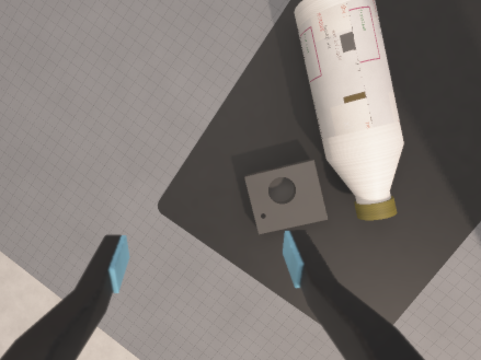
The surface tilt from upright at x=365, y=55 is 78 deg.
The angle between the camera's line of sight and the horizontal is 84 deg.
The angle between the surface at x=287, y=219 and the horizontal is 0 deg.
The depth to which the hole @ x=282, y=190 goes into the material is 1.4 centimeters.
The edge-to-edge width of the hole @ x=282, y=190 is 2.4 centimeters.
